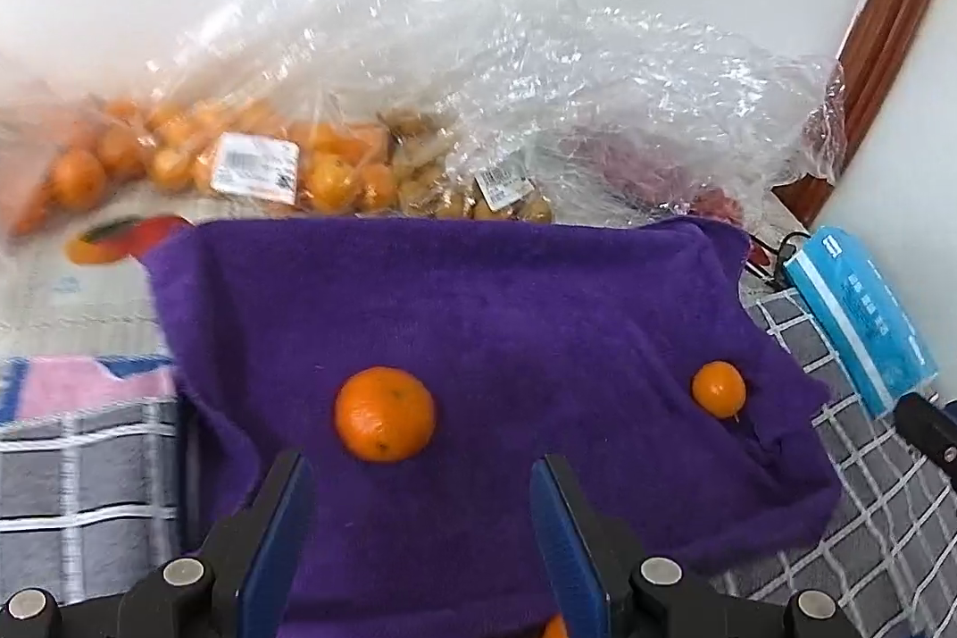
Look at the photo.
Along the image's horizontal, which way should someone push the blue tissue pack to move it toward the orange @ <384, 414>, left or right? Left.
Is `depth(the blue tissue pack) - depth(the orange @ <384, 414>)` negative or positive? Positive.
Swinging the camera to the right, is the blue tissue pack lost from view later or earlier than the middle of the current shot? Later.
Picture a shutter sliding up over the image from the bottom. Which gets covered first: the orange @ <384, 414> or the blue tissue pack? The orange.
If an editor dragged the two together until they overlapped, respecting occlusion by depth, which of the orange @ <384, 414> or the blue tissue pack would stay fully visible? The orange.
